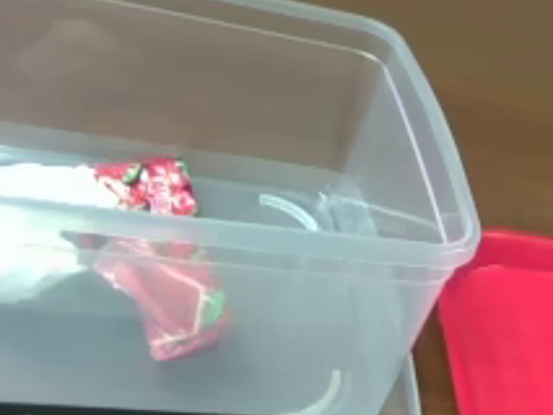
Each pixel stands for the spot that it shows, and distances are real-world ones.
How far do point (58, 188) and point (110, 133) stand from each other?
9.6 cm

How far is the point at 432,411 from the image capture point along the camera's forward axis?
345mm

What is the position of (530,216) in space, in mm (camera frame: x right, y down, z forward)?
(151, 6, 486)

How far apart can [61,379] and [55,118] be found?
17.7cm

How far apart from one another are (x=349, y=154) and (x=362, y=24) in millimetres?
69

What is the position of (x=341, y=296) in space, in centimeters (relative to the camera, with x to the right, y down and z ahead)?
(2.1, 2.8, 26.6)

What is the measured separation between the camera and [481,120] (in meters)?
0.578

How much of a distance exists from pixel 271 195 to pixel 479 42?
0.832ft

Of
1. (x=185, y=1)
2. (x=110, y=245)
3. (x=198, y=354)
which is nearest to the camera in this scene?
(x=110, y=245)

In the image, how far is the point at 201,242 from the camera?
0.243 meters

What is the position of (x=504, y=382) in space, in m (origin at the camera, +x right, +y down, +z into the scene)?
(0.100, 0.077, 0.363)

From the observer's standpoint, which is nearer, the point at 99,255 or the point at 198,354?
the point at 99,255

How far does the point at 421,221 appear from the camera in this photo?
0.301 m

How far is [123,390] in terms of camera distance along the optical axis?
284 millimetres

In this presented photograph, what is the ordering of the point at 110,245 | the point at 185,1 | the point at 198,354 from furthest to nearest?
the point at 185,1
the point at 198,354
the point at 110,245

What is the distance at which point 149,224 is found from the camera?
242 millimetres

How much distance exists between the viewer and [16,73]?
41.1 cm

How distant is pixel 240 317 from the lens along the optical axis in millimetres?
269

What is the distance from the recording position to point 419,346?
0.375m

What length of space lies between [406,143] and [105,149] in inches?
6.42

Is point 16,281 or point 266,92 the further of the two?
point 266,92

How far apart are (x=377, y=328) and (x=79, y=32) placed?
0.205m
